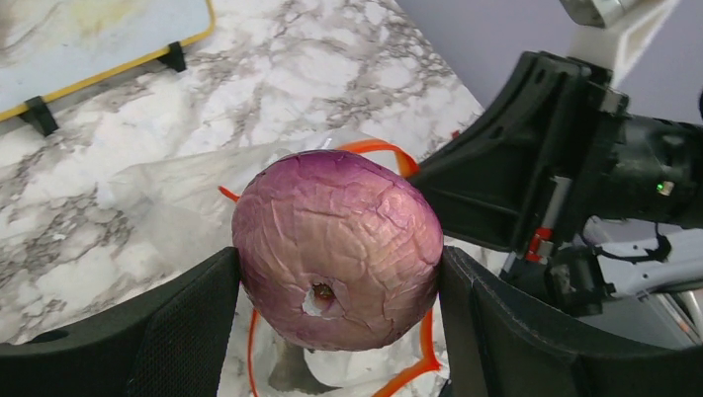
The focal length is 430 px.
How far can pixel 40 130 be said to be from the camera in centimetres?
37.6

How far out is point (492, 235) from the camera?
23.5 cm

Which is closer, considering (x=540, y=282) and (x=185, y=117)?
(x=185, y=117)

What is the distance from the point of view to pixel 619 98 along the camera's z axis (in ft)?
0.58

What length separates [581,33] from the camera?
216 millimetres

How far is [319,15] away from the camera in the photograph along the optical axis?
641mm

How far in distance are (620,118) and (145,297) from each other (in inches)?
7.70

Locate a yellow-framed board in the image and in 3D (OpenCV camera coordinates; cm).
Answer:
(45, 30), at (-25.7, -14.2, 36.3)

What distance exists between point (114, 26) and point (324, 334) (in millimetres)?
400

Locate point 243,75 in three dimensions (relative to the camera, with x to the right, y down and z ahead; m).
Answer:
(-0.132, -0.151, 0.528)

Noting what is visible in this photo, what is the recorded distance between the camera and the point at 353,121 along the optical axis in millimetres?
595

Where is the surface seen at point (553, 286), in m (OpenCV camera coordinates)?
(0.270, 0.119, 0.565)

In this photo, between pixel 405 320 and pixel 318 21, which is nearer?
pixel 405 320

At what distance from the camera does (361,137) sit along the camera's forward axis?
22.75 inches

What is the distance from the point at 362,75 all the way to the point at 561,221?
1.572 feet

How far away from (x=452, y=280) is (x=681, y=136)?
168 mm

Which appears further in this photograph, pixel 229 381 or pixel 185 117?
pixel 185 117

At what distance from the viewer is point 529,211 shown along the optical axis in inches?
8.60
